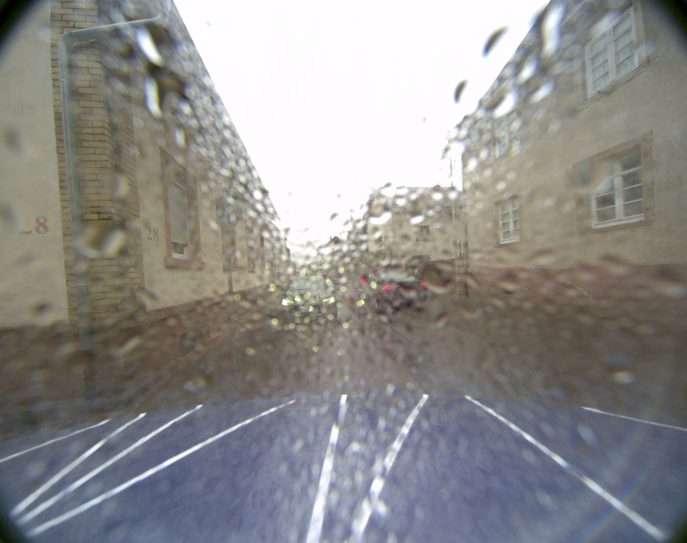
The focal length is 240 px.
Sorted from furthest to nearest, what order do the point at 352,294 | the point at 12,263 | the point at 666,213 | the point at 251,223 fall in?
the point at 352,294, the point at 251,223, the point at 666,213, the point at 12,263

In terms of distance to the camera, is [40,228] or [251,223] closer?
[40,228]

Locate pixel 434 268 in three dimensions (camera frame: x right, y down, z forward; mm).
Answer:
(4724, -283, 12798)

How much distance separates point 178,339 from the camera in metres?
4.36

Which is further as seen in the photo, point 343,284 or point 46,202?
point 343,284

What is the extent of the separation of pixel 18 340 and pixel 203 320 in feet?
8.91

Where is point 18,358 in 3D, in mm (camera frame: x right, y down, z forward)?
(-3715, 955, 2748)

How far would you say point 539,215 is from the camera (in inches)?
267

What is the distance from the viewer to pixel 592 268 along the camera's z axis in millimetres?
5540

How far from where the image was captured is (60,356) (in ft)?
9.18

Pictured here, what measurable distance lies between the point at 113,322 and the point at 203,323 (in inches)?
98.1

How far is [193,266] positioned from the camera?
518cm

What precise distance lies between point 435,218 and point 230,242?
18.2m

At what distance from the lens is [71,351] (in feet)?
9.40

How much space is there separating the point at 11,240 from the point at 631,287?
386 inches

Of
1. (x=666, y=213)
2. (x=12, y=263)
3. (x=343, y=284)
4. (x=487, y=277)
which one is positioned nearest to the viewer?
(x=12, y=263)

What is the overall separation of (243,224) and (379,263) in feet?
51.7

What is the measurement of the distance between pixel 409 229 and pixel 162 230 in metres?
19.1

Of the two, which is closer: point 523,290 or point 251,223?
point 523,290

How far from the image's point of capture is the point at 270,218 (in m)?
13.5

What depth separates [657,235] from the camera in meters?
4.44

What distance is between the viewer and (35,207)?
9.19ft

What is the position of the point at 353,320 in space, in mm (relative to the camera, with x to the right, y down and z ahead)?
(312, 1576, 8182)
